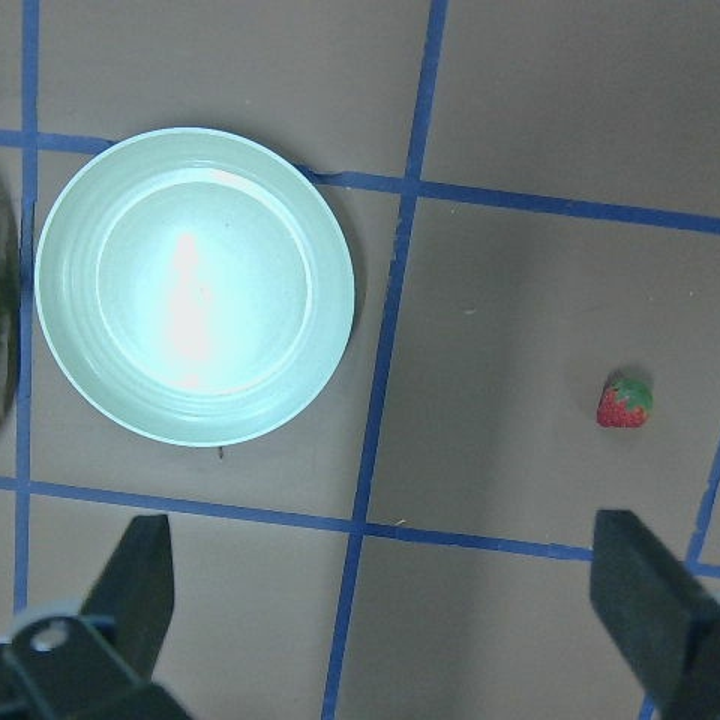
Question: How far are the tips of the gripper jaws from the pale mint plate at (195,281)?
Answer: 12.4 inches

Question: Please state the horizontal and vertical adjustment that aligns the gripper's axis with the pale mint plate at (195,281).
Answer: 4.1 inches to the left, 1.0 inches up

